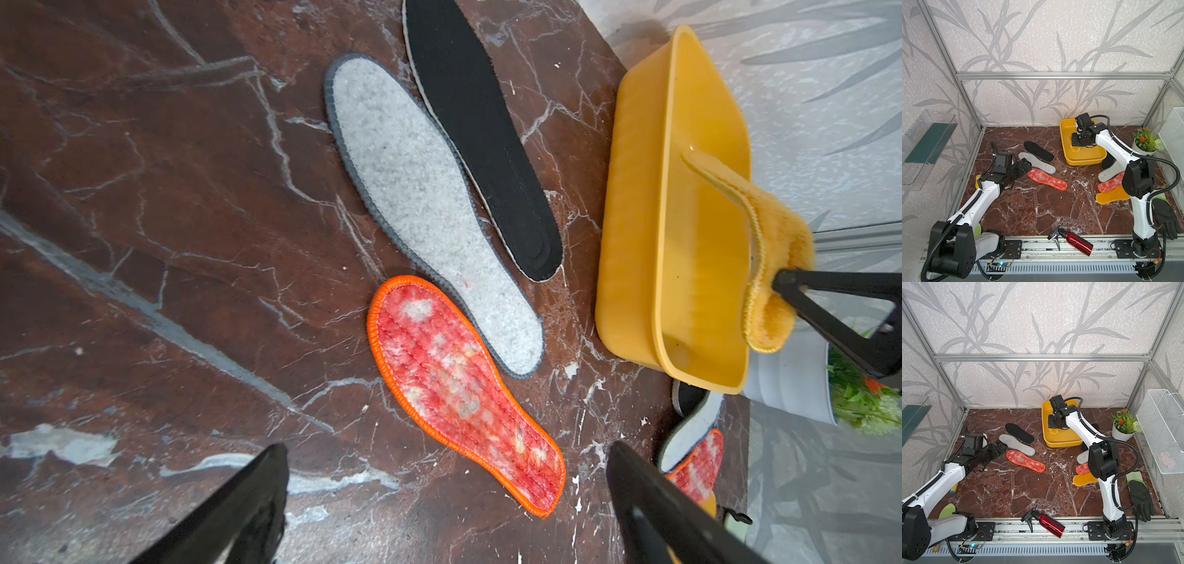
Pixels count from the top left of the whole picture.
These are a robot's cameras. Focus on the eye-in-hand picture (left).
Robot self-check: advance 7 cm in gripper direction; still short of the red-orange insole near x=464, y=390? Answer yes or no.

yes

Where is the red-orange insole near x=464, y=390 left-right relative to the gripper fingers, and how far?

right by 1.1 cm

